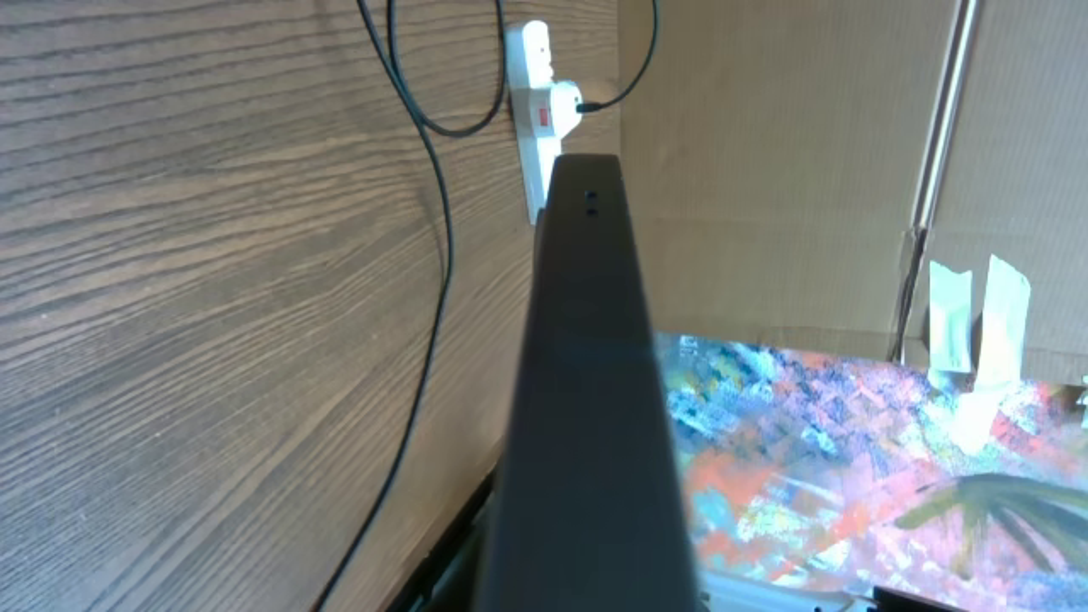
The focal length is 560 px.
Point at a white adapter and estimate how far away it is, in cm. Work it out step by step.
Position in the image: (546, 101)
Endpoints: (516, 124), (580, 115)
Apparent size = sqrt((580 - 516)^2 + (124 - 115)^2) = 65 px
True size: about 6.5 cm
Distance = focal length * true size / apparent size = 560 * 6.5 / 65 = 56.0 cm
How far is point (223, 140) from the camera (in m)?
0.28
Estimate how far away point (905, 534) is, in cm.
98.6
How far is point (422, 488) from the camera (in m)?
0.48
